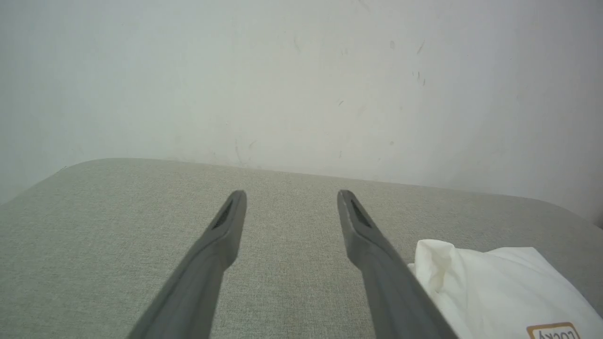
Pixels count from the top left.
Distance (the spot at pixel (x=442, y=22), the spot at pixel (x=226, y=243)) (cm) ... 60.5
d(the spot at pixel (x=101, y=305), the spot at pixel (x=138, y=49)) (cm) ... 51.0
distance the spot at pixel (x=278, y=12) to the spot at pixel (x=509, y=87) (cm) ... 57.0
